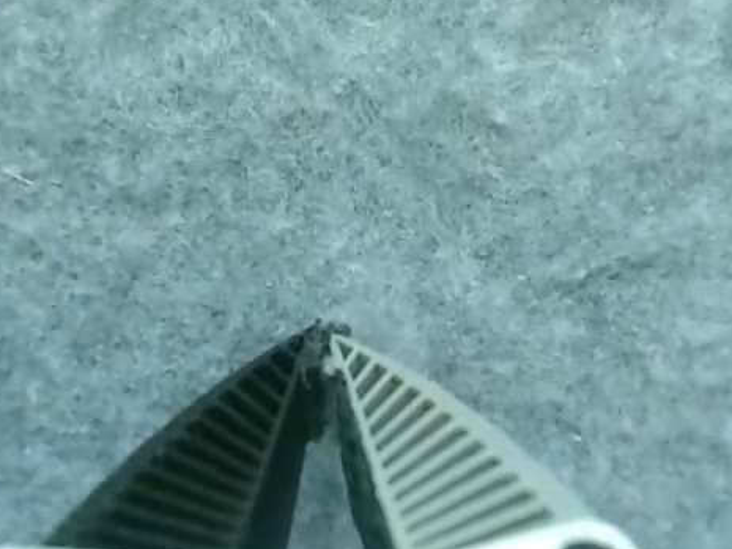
Find the depth of the spot at pixel (345,249).
The spot at pixel (345,249) lies at roughly 0.136 m from the camera.

Distance of the spot at pixel (158,373) from the lens?
The distance between the camera and the spot at pixel (158,373) comes out to 0.135 m.

Could you estimate how far the spot at pixel (490,217) is from the camera?
The spot at pixel (490,217) has a depth from the camera of 0.137 m.

For this image, determine the depth of the spot at pixel (439,128).
The spot at pixel (439,128) appears at a camera distance of 0.138 m.

what is distance of the spot at pixel (224,205) to the camera
The z-distance from the camera to the spot at pixel (224,205) is 0.136 m.

Could you work out the distance between the spot at pixel (158,373) and the spot at pixel (439,128)?
Measured in 3D, the distance from the spot at pixel (158,373) to the spot at pixel (439,128) is 0.072 m.

Tell me the distance from the camera to the spot at pixel (202,543).
The spot at pixel (202,543) lies at roughly 0.084 m from the camera.

